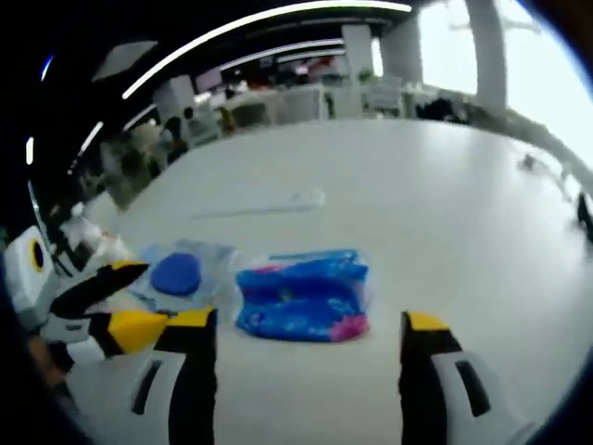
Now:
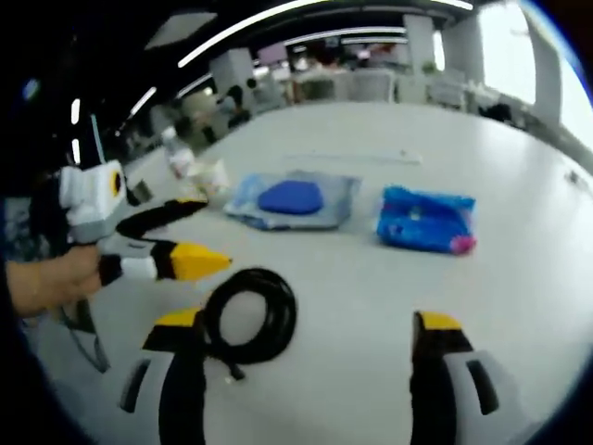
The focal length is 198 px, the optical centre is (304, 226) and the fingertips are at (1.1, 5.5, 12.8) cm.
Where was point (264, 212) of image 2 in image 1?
[155, 292]
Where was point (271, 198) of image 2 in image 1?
[159, 277]
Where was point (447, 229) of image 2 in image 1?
[326, 310]
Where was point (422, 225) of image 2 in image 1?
[293, 310]
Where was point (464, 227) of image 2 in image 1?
[353, 304]
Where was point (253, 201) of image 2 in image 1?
[147, 279]
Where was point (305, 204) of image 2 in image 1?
[184, 283]
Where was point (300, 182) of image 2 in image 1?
[184, 254]
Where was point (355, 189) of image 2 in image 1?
[225, 263]
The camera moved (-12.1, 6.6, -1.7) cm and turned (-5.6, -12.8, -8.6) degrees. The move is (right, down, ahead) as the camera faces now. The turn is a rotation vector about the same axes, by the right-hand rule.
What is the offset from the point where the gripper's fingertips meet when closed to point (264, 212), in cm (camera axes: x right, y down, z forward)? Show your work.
Same point in image 1: (155, 292)
Lens distortion: too large to triangulate
Estimated depth ≈ 29.6 cm
Right of the camera = (x - centre x) × depth / focal length = (264 - 304) × 29.6 / 198 = -6.0 cm
Down from the camera = (y - centre y) × depth / focal length = (212 - 226) × 29.6 / 198 = -2.1 cm
From the fingertips = (right, down, depth) - fingertips = (-6.0, -2.1, 29.6) - (1.1, 5.5, 12.8) = (-7.1, -7.6, 16.8) cm
If I closed now, would that point be between the fingertips? no
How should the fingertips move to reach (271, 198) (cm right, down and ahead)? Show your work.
Same point in image 1: (159, 277)
Lens distortion: too large to triangulate
Estimated depth ≈ 30.7 cm
Right of the camera ≈ -5.3 cm
Down from the camera ≈ -4.4 cm
From the fingertips = (right, down, depth) - fingertips = (-5.3, -4.4, 30.7) - (1.1, 5.5, 12.8) = (-6.4, -9.9, 17.9) cm
If I closed now, would that point be between the fingertips? no
